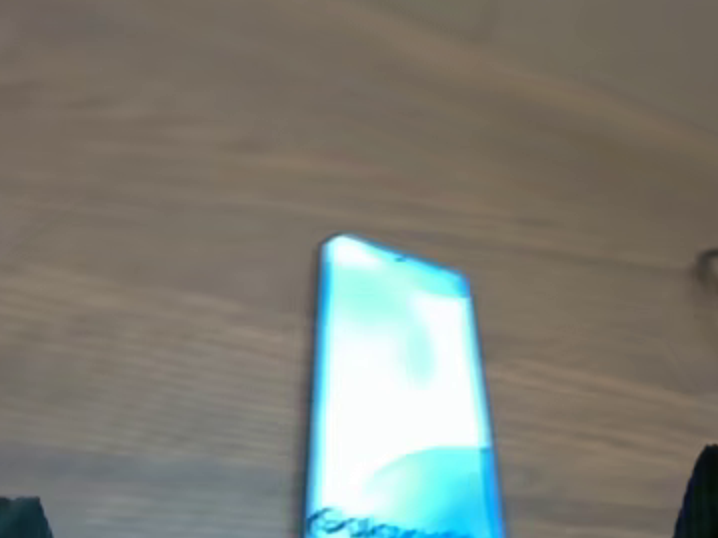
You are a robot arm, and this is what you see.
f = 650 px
Pixel (19, 77) appears at a camera distance of 30.7 cm.
Pixel (271, 415) is at a depth of 23.6 cm.
Looking at pixel (577, 351) and pixel (437, 457), the one further back is pixel (577, 351).
The z-distance from the camera to pixel (683, 33) is 63.0 cm.
The z-distance from the camera to pixel (317, 89) is 42.0 cm.
The camera is separated from pixel (195, 221) by 28.9 cm.
